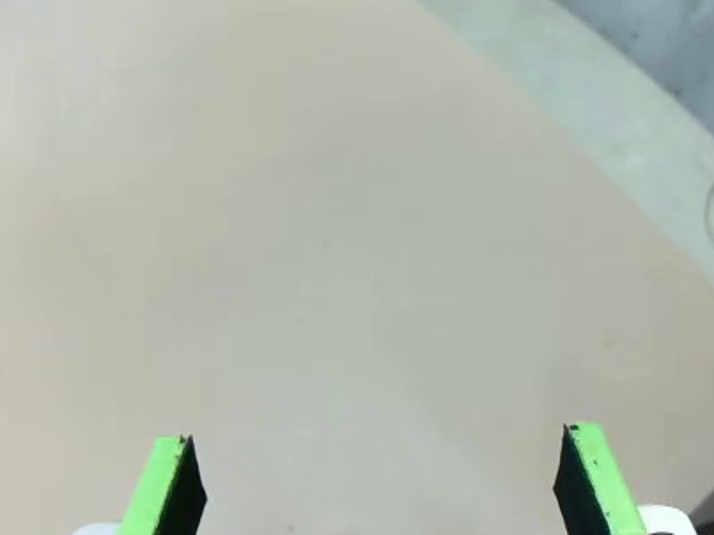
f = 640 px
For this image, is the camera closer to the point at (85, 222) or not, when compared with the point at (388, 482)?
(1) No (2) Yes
(1)
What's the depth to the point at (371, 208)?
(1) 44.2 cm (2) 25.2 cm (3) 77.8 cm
(1)
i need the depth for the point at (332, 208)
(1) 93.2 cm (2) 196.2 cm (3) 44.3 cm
(3)
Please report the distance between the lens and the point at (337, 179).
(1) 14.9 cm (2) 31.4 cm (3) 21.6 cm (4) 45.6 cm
(4)
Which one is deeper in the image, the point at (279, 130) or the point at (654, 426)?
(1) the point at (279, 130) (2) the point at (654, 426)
(1)
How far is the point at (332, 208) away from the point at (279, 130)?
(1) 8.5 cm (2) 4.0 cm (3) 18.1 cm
(1)
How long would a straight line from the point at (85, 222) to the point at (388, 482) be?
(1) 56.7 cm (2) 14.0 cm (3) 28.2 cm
(3)
